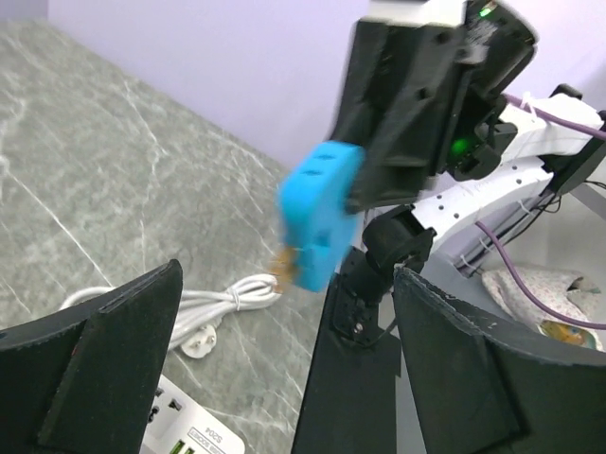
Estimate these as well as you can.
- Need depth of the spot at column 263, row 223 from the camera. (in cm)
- 59cm
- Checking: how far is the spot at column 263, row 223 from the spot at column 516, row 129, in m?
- 0.36m
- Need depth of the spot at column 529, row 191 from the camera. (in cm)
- 49cm
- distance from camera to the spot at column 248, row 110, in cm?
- 74cm
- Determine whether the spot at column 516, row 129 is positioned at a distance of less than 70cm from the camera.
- Yes
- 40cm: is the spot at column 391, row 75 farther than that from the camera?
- No
